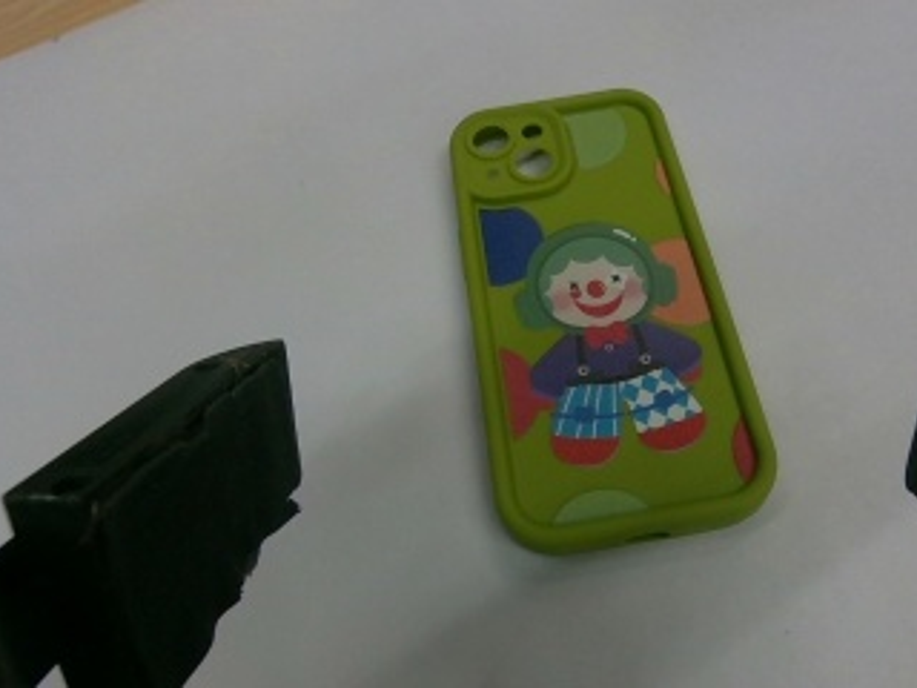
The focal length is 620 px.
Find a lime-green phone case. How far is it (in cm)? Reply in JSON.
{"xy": [626, 428], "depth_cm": 17.0}
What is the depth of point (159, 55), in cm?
26.1
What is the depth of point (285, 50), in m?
0.26
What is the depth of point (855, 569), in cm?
16.2
